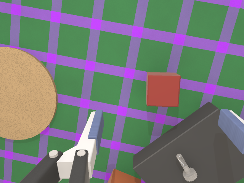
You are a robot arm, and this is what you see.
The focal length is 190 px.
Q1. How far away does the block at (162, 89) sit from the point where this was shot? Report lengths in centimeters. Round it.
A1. 16

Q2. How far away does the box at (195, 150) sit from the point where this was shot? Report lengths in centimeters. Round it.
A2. 18

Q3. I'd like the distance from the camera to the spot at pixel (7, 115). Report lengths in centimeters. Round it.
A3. 21

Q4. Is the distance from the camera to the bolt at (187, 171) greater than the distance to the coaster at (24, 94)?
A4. No.

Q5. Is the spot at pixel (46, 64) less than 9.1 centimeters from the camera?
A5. No.

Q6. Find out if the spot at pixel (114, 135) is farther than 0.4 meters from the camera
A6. No.

